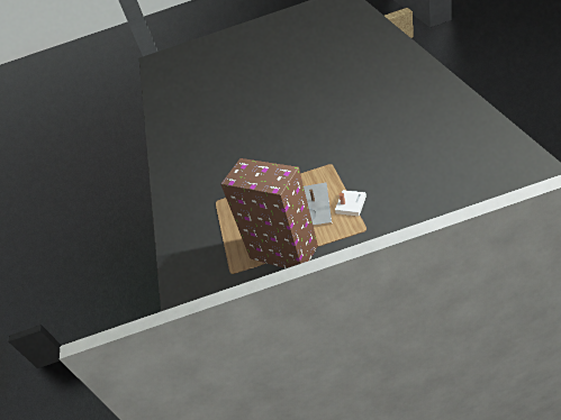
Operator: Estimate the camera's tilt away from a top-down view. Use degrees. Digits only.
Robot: 47
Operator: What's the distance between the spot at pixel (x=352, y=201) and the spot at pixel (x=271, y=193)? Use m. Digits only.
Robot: 0.340
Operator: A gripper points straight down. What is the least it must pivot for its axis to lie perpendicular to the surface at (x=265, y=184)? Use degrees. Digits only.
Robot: 0
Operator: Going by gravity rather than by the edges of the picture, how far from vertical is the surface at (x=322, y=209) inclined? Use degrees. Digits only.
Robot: 89
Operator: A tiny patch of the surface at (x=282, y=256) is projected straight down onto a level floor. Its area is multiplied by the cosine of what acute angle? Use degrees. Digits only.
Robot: 90
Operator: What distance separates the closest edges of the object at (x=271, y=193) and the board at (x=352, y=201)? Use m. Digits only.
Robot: 0.112
